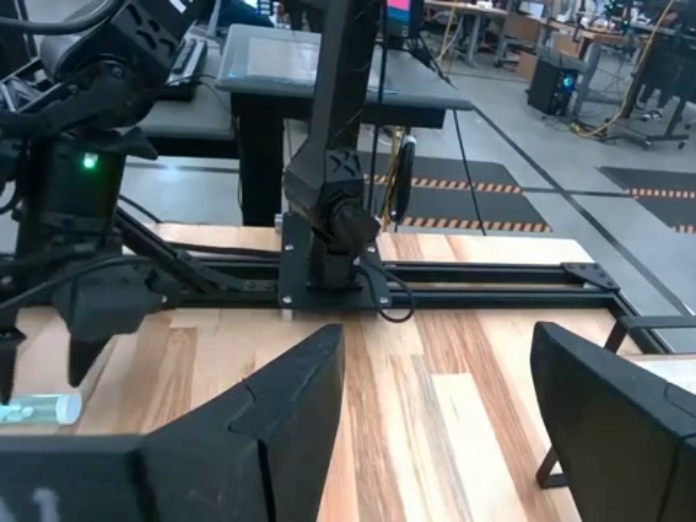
### camera to the spot at pixel (312, 67) distance pls
35.8 inches

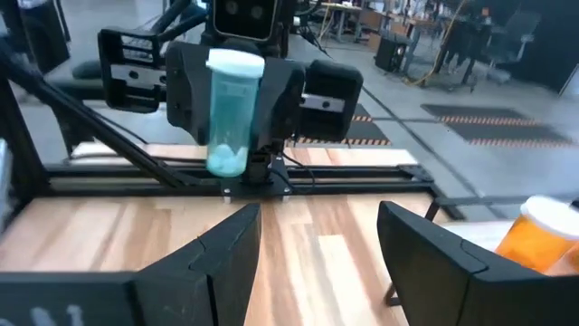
### camera to the spot at pixel (337, 41) distance pls
227.1 inches

